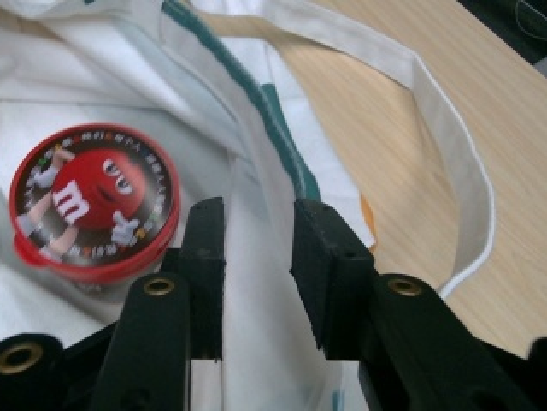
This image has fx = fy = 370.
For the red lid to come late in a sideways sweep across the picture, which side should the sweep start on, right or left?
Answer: Right.
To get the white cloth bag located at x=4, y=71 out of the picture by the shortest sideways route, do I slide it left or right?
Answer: Left.
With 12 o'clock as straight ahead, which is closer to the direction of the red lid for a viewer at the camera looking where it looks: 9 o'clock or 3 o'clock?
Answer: 9 o'clock.
